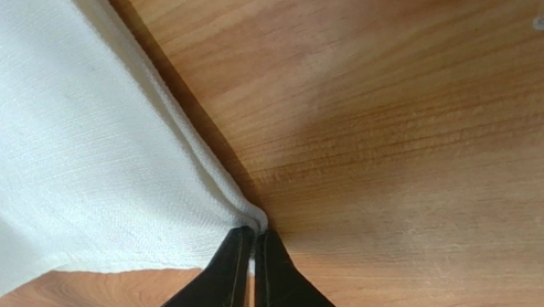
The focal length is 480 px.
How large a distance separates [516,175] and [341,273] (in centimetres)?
6.5

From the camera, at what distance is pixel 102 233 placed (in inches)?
7.78

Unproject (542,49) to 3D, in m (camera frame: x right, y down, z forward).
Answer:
(0.044, -0.017, 0.081)

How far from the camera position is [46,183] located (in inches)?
7.46

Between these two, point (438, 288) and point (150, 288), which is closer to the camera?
point (438, 288)

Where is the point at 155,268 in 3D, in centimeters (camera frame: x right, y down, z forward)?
(-4.9, 4.9, 19.6)

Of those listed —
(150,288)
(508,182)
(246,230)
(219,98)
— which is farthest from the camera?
(150,288)

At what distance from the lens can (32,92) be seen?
0.489 feet

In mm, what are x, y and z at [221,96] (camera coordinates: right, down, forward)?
(-13, -14, 120)

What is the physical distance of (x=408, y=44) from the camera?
90 mm

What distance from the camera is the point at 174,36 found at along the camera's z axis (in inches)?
4.46

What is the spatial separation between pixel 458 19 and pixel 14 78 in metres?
0.130

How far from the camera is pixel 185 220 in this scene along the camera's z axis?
0.157 m

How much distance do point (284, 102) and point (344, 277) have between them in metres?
0.064

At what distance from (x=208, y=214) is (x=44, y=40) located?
2.68 inches

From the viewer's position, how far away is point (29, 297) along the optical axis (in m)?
0.343

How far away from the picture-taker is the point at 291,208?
13.6 centimetres

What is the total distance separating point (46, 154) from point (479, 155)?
0.145 metres

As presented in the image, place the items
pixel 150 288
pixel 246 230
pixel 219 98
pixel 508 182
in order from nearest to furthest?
pixel 508 182, pixel 219 98, pixel 246 230, pixel 150 288

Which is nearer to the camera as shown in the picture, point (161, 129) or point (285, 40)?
point (285, 40)

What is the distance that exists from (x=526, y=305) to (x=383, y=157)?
0.182 feet

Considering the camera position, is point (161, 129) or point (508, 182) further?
point (161, 129)

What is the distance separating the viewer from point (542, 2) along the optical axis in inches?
3.01
